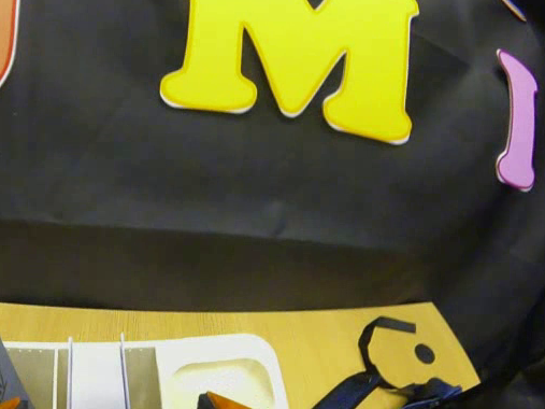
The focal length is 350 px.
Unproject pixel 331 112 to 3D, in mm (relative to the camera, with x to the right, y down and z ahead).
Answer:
(88, -135, 437)

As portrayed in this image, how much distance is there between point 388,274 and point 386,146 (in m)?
0.259

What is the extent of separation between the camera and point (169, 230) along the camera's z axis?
16.53 inches

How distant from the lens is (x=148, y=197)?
398 mm

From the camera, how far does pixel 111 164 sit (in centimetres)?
36.9

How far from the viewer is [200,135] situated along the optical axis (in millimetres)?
397

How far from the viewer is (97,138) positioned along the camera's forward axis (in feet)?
1.162

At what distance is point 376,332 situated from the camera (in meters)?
0.592

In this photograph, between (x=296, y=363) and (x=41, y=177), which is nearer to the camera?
(x=41, y=177)

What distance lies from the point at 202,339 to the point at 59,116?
31.8cm

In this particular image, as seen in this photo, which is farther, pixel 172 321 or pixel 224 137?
pixel 172 321

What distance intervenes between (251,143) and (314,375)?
0.378 metres

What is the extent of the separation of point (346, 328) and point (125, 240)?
42.4cm

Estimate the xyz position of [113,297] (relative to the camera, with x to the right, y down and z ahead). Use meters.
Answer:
(-0.230, 0.157, 0.443)

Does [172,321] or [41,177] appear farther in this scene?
[172,321]

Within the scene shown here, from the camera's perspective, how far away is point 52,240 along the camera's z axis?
36.9 cm

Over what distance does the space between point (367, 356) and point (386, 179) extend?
311mm

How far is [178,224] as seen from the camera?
1.383ft

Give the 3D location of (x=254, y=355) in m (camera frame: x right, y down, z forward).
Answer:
(-0.006, 0.137, 0.256)

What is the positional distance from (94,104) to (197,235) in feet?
0.744

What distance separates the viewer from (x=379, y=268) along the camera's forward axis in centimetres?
58.1
